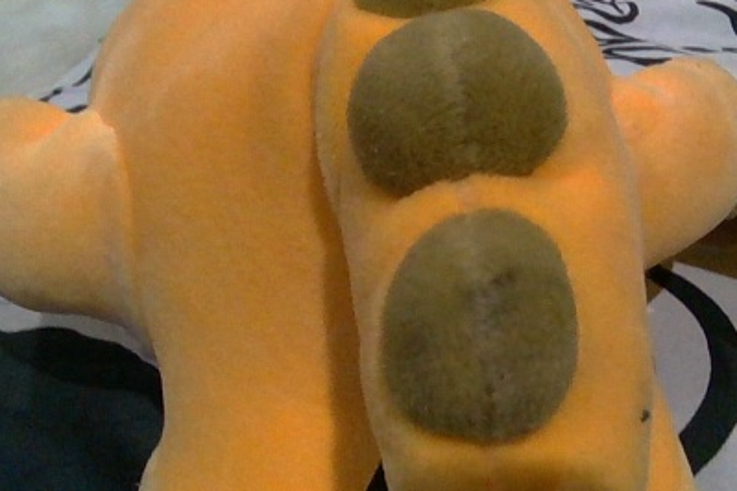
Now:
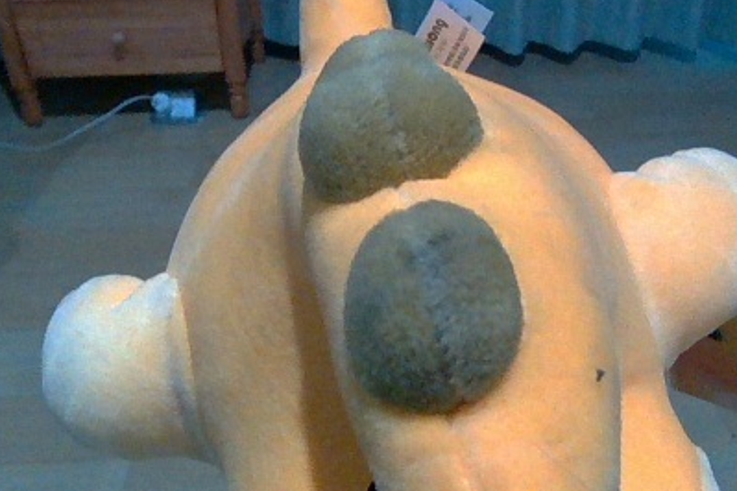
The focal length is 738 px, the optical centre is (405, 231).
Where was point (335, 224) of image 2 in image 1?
moved
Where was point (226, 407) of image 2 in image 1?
moved
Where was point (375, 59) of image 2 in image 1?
moved
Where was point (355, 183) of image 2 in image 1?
moved
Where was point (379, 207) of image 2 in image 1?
moved
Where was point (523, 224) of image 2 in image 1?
moved
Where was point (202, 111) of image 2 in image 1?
hidden
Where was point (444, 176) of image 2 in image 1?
moved
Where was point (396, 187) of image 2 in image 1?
moved
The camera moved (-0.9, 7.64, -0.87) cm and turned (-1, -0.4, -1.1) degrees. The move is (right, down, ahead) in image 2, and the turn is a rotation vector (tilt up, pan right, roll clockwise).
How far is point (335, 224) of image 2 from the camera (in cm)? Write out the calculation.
Match in image 1: it moved, so can't triangulate
Estimated depth ≈ 7.7 cm
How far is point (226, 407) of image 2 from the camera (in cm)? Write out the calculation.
Match in image 1: it moved, so can't triangulate
Estimated depth ≈ 13.1 cm
